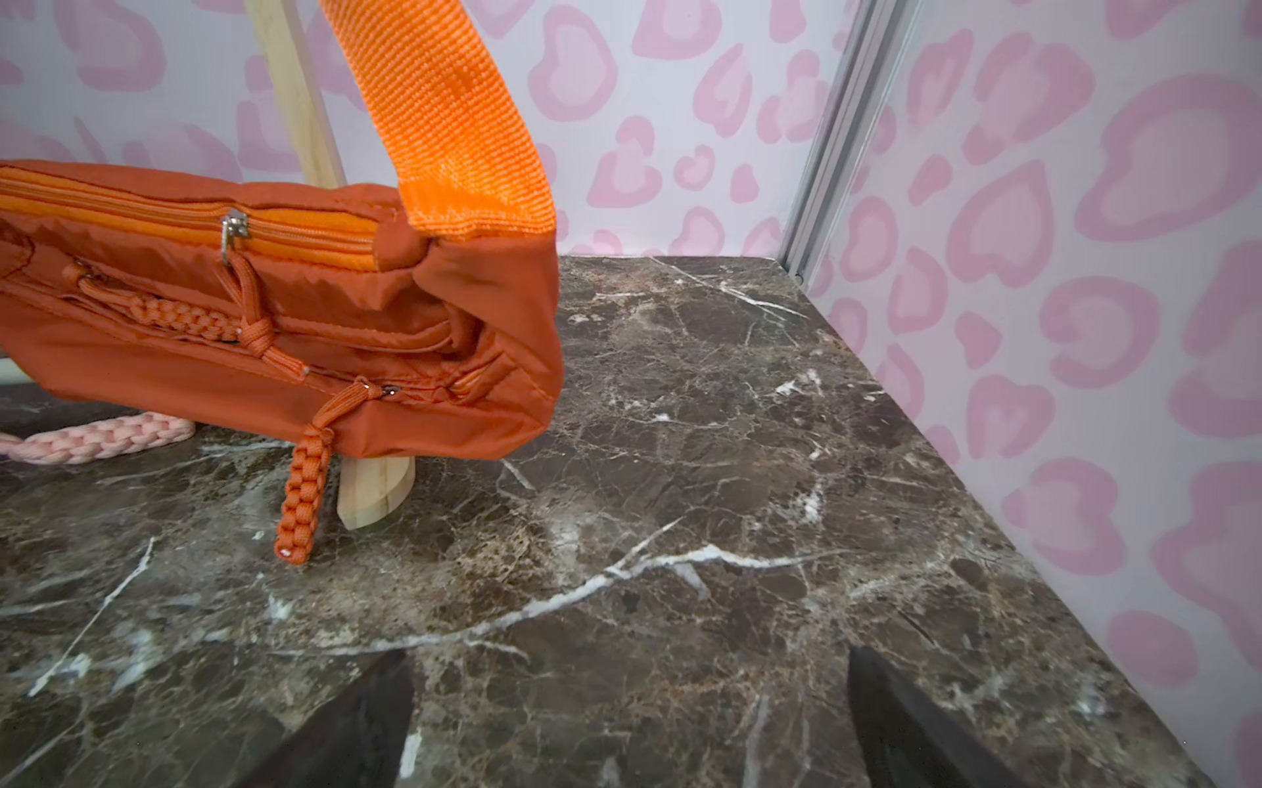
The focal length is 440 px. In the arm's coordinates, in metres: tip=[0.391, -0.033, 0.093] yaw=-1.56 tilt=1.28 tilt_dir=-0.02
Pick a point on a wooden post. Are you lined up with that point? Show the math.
Wooden post: at (374, 488)
Where the gripper would land if lowered vertically: (620, 747)
Error right in the image ≈ -0.116 m
Error up in the image ≈ 0.086 m
Image right, in the arm's axes = (cos(yaw), sin(yaw)) = (cos(-1.56), sin(-1.56)) = (0.011, -1.000)
Image up, in the arm's axes = (-sin(yaw), cos(yaw)) = (1.000, 0.011)
Move = error right × image right + error up × image up = -0.116 × (0.011, -1.000) + 0.086 × (1.000, 0.011) = (0.085, 0.117) m
Target = tip + move = (0.391, -0.033) + (0.085, 0.117) = (0.476, 0.084) m
Distance to move = √(0.085² + 0.117²) = 0.145 m
Lined up (within 0.02 m)? 0.145 ≥ 0.02, so no
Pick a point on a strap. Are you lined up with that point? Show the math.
Strap: at (453, 132)
Where the gripper would land if lowered vertically: (620, 747)
Error right in the image ≈ -0.052 m
Error up in the image ≈ 0.081 m
Image right, in the arm's axes = (cos(yaw), sin(yaw)) = (cos(-1.56), sin(-1.56)) = (0.011, -1.000)
Image up, in the arm's axes = (-sin(yaw), cos(yaw)) = (1.000, 0.011)
Move = error right × image right + error up × image up = -0.052 × (0.011, -1.000) + 0.081 × (1.000, 0.011) = (0.080, 0.053) m
Target = tip + move = (0.391, -0.033) + (0.080, 0.053) = (0.471, 0.020) m
Distance to move = √(0.080² + 0.053²) = 0.096 m
Lined up (within 0.02 m)? 0.096 ≥ 0.02, so no
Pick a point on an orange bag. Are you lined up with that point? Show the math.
Orange bag: at (344, 321)
Where the gripper would land if lowered vertically: (620, 747)
Error right in the image ≈ -0.113 m
Error up in the image ≈ 0.105 m
Image right, in the arm's axes = (cos(yaw), sin(yaw)) = (cos(-1.56), sin(-1.56)) = (0.011, -1.000)
Image up, in the arm's axes = (-sin(yaw), cos(yaw)) = (1.000, 0.011)
Move = error right × image right + error up × image up = -0.113 × (0.011, -1.000) + 0.105 × (1.000, 0.011) = (0.104, 0.114) m
Target = tip + move = (0.391, -0.033) + (0.104, 0.114) = (0.495, 0.081) m
Distance to move = √(0.104² + 0.114²) = 0.154 m
Lined up (within 0.02 m)? 0.154 ≥ 0.02, so no
